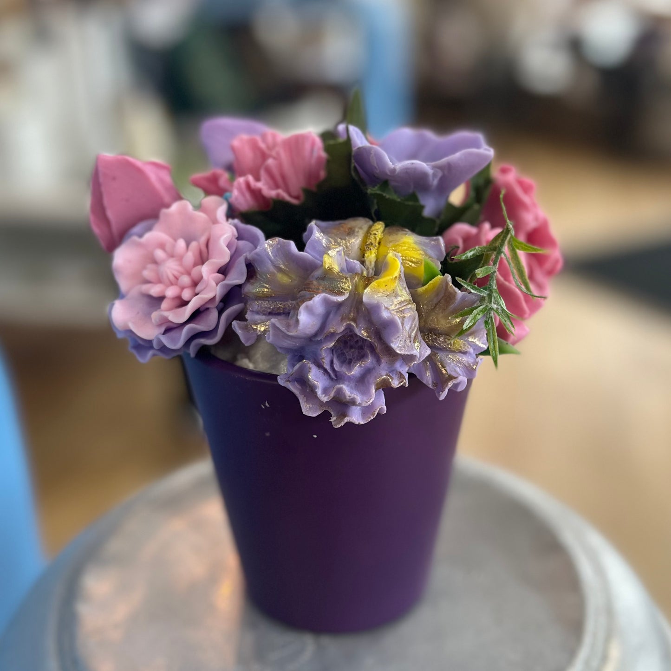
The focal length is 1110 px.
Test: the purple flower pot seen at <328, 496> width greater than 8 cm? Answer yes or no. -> Yes
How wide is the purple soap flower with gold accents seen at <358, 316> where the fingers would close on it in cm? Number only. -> 8.5
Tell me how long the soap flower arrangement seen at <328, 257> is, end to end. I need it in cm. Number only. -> 17.0
